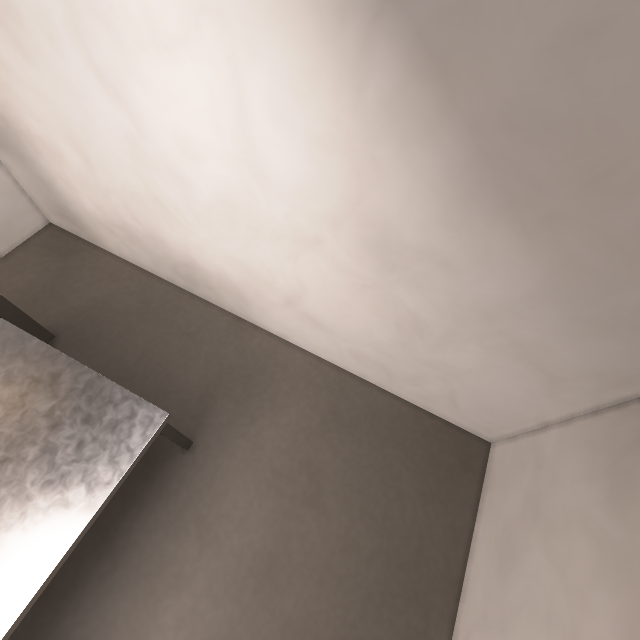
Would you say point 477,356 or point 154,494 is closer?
point 477,356

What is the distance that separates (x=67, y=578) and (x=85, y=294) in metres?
1.883

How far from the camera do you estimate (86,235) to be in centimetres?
280.3

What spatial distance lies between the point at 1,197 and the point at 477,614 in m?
4.186

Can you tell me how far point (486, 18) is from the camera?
28.72 inches

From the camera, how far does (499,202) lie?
1026 mm

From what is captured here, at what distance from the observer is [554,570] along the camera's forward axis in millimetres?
1394

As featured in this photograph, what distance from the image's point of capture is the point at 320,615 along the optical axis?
5.909 feet

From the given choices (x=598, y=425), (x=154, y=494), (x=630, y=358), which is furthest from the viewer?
(x=154, y=494)

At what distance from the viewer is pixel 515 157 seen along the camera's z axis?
912 millimetres

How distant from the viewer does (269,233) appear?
1.661 meters

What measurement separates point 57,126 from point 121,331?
1349 mm

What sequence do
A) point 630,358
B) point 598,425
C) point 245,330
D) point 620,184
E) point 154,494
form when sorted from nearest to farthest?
point 620,184 → point 630,358 → point 598,425 → point 154,494 → point 245,330

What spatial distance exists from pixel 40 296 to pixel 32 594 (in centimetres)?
216.3

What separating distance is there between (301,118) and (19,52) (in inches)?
56.29

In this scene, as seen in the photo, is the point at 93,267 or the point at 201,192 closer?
the point at 201,192

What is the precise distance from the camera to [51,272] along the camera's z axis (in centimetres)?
269.4

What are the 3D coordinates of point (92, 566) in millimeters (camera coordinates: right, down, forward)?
(-1251, 1355, 1806)

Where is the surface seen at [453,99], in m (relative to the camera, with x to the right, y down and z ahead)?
(0.355, -0.586, 0.873)

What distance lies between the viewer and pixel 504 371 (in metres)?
1.665

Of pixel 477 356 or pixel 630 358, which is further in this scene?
pixel 477 356

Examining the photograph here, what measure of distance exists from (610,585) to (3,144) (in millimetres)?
3938

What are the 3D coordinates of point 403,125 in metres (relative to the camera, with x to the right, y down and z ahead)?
(0.249, -0.580, 0.979)
